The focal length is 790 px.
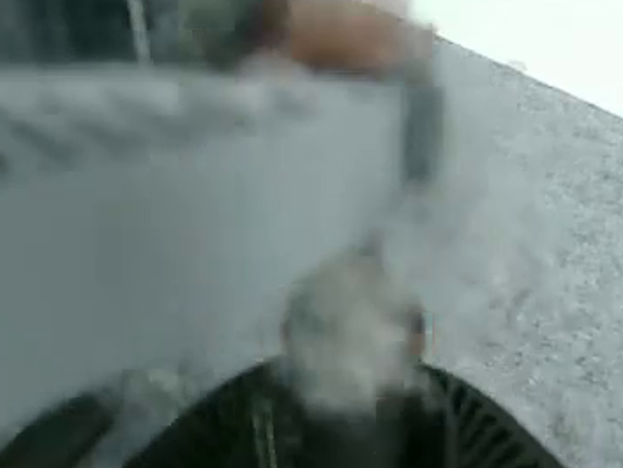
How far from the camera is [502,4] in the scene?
1.519 feet

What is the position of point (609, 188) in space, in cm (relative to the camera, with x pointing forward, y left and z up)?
(39.1, -15.1, 2.3)

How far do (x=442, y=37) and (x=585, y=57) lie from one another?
0.092 m

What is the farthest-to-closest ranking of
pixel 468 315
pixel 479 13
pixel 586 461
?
1. pixel 479 13
2. pixel 468 315
3. pixel 586 461

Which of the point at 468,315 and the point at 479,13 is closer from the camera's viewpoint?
the point at 468,315

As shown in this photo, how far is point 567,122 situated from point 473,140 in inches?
2.63

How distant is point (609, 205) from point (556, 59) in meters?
0.121

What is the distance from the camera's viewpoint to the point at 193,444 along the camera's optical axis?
105 millimetres

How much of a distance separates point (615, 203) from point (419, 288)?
131mm

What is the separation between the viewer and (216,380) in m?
0.266

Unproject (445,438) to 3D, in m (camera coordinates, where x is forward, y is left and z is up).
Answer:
(0.109, -0.019, -0.028)

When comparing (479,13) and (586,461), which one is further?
(479,13)

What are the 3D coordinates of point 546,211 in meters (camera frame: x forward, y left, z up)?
(0.367, -0.111, 0.011)

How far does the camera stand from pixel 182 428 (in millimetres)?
108

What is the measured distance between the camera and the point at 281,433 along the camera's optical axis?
0.116 metres

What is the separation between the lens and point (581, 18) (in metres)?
0.439

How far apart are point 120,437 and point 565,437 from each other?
0.144 m

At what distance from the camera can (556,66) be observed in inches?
18.14

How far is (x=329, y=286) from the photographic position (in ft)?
0.359

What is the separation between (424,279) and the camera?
0.318 metres

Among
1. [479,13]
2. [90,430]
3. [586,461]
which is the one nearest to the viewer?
[90,430]
